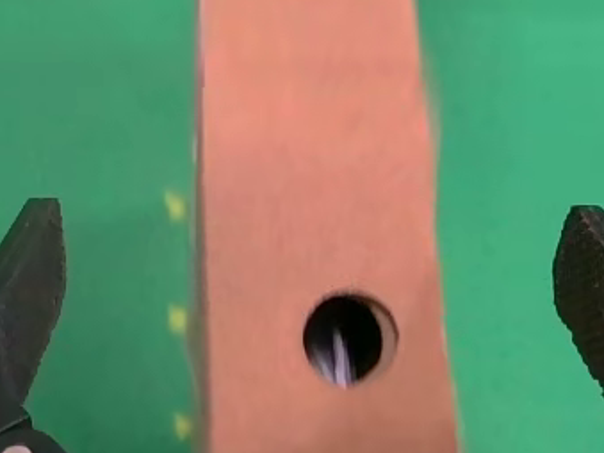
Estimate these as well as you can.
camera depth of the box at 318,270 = 0.154 m
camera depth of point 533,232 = 0.408 m
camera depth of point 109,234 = 0.398 m
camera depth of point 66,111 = 0.410 m
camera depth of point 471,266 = 0.404 m
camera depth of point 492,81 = 0.423 m
